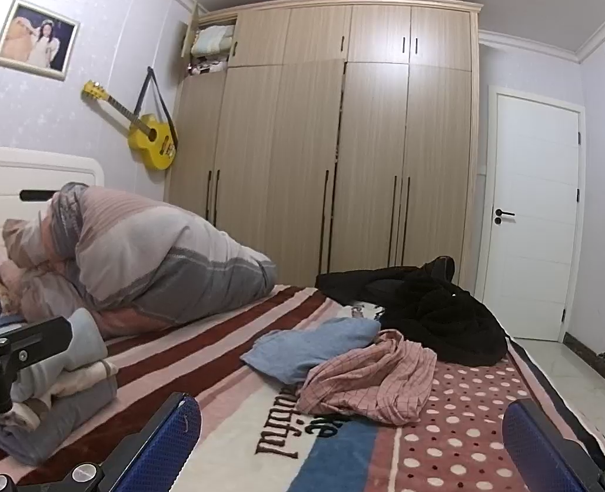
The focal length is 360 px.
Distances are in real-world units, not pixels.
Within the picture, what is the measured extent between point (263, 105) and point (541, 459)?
8.328 ft

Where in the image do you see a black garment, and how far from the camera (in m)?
(433, 311), 0.816 m

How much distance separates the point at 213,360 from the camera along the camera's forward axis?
70.8 centimetres

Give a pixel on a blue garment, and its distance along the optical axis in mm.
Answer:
[311,346], 613 mm

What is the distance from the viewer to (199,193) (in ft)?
8.284

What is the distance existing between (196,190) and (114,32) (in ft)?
4.312

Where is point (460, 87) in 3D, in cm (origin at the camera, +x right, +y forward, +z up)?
(96.7, 201.9, 105.1)

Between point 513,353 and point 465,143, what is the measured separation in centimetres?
164.5

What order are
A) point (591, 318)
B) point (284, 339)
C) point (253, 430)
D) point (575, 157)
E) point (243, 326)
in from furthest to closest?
point (575, 157) → point (591, 318) → point (243, 326) → point (284, 339) → point (253, 430)

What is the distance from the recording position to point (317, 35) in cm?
224.9

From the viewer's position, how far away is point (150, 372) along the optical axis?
0.609 meters

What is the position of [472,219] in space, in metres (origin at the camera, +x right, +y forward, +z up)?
(1.037, 2.065, 0.188)

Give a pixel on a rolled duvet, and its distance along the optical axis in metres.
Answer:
[145, 259], 0.781 metres

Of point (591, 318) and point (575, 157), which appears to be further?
point (575, 157)

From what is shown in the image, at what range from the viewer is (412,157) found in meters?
2.128

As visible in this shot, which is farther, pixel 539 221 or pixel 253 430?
pixel 539 221

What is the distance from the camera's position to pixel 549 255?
241.0cm

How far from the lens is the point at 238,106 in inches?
95.27

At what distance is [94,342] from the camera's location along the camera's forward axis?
438 millimetres

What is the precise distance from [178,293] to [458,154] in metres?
1.859
